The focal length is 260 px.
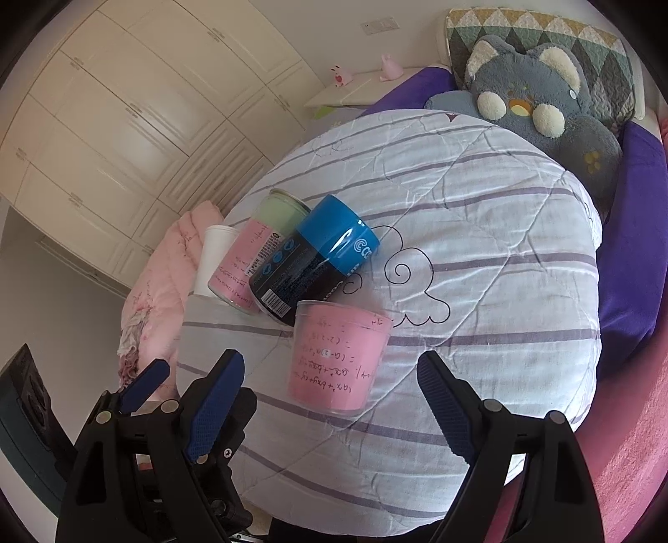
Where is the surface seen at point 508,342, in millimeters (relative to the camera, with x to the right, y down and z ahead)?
(120, 37, 139)

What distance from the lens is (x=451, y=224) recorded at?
204mm

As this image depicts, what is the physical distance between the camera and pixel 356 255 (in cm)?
21.2

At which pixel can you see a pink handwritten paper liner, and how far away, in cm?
[338,359], 15.1 cm

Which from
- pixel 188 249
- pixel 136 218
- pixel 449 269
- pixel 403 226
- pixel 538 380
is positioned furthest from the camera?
pixel 136 218

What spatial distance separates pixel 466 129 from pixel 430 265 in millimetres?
201

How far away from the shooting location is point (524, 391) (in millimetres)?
119

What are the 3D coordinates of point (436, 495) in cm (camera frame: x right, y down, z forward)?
(7.0, 13.7, 11.6)

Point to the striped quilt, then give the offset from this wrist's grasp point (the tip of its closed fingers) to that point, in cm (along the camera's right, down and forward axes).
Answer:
(480, 259), offset (11.7, -5.8, 4.6)

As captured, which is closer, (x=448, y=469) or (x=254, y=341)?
(x=448, y=469)

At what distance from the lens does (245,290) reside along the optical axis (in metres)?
0.26

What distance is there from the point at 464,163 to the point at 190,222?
4.861 feet

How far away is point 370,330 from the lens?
0.16m

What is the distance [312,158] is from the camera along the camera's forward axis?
399mm

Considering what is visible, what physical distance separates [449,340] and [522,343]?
54 mm

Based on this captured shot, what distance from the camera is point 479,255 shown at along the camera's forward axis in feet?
0.58

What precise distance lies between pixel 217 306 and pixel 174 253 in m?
1.02

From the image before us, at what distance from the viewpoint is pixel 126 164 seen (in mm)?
1296

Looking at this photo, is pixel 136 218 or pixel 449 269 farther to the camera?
pixel 136 218
